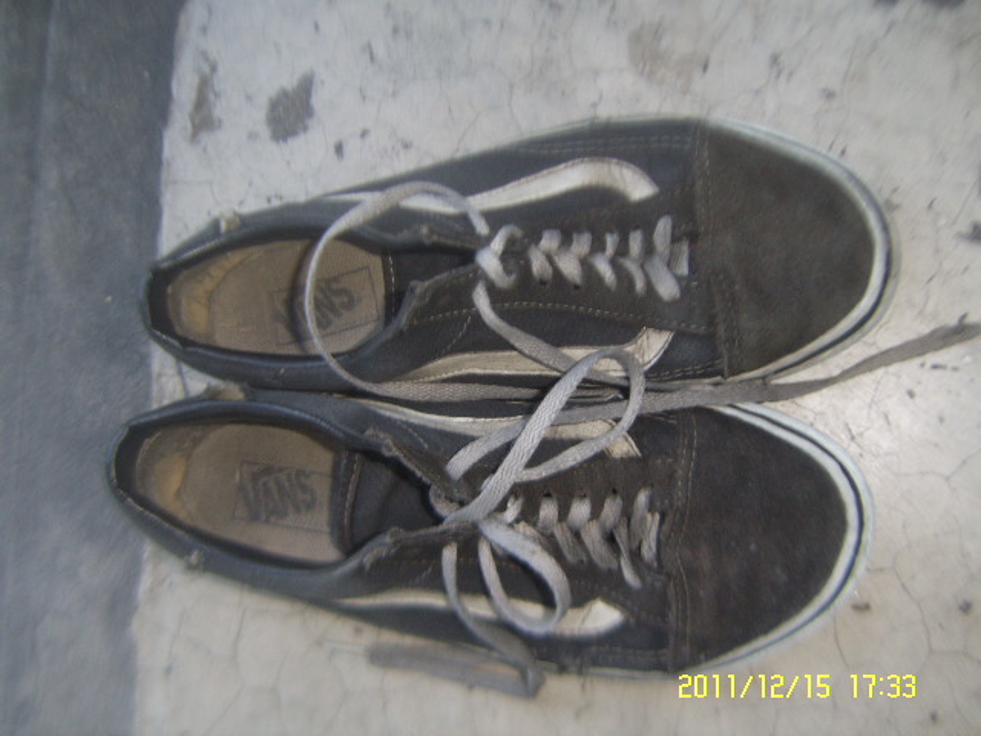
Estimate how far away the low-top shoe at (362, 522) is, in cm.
40.1
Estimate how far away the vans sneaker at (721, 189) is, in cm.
40.2
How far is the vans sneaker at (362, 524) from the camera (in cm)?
40.1
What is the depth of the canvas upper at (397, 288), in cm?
40.2
